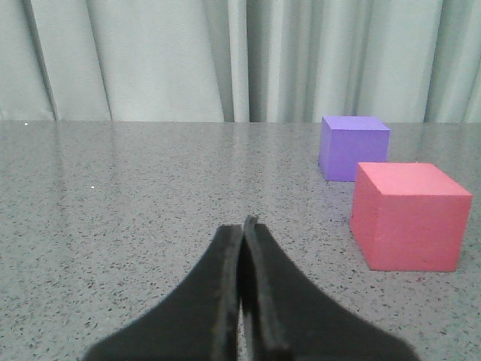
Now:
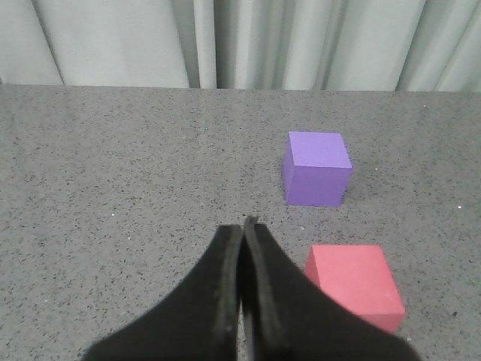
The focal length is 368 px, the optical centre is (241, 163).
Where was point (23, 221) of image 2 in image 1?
[65, 188]
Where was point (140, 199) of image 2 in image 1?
[179, 177]
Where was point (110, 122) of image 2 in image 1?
[152, 138]
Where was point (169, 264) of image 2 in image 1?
[207, 213]
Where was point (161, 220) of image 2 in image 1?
[198, 189]
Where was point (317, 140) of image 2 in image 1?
[351, 119]
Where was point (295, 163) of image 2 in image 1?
[331, 127]
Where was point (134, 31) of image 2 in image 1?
[178, 70]
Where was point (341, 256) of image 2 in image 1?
[391, 168]
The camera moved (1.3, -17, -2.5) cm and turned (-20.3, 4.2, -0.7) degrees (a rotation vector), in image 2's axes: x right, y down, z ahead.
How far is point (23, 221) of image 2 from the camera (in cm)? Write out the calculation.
In image 1: (65, 188)
Lens distortion: small
Corrected for the turn = (65, 188) rotated by (20.3, -4.2, 0.7) degrees = (23, 50)
Shift in y = 50 - 221 = -171 px
Pixels from centre = 50 - 163 = -113 px
Depth = (focal length * move down - pixels from centre * move ahead) / shift = (368 * (-17) - (-113) * (-2.5)) / (-171) = (-6256 - 282.5) / (-171) = -6538.5 / (-171) = 38.2 cm
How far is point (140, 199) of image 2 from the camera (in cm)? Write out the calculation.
In image 1: (179, 177)
Lens distortion: small
Corrected for the turn = (179, 177) rotated by (20.3, -4.2, 0.7) degrees = (147, 41)
Shift in y = 41 - 199 = -158 px
Pixels from centre = 41 - 163 = -122 px
Depth = (focal length * move down - pixels from centre * move ahead) / shift = (368 * (-17) - (-122) * (-2.5)) / (-158) = (-6256 - 305) / (-158) = -6561 / (-158) = 41.5 cm
